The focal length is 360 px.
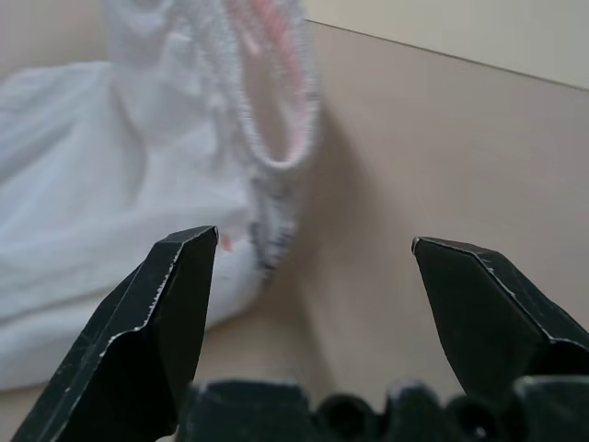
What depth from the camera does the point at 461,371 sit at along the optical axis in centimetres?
7.8

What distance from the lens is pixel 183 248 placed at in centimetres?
7.4

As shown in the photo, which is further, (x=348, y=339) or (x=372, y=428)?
(x=348, y=339)

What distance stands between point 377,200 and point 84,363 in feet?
0.433

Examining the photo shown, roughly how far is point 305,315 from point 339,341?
0.60 inches

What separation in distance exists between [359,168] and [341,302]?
7.2 cm

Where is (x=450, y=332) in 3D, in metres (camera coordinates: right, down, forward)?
(0.037, 0.026, 0.083)

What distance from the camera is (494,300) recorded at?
67 mm

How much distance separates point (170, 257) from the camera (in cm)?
7.1

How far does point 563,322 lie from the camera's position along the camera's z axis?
0.199ft

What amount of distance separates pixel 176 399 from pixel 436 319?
0.210ft

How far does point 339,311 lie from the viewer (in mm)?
132

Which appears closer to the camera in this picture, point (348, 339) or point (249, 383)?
point (249, 383)

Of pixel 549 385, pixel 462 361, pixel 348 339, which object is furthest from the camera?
pixel 348 339

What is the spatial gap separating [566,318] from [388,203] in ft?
0.333

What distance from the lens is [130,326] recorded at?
0.058 m

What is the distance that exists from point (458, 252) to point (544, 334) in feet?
0.080

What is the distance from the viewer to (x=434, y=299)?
91 millimetres

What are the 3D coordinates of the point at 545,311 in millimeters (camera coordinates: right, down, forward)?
(44, 16, 62)

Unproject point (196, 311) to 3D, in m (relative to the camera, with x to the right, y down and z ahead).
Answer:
(-0.021, 0.020, 0.080)

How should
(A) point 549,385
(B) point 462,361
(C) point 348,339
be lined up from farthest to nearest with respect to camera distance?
(C) point 348,339, (B) point 462,361, (A) point 549,385

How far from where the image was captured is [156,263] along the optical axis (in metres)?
0.070
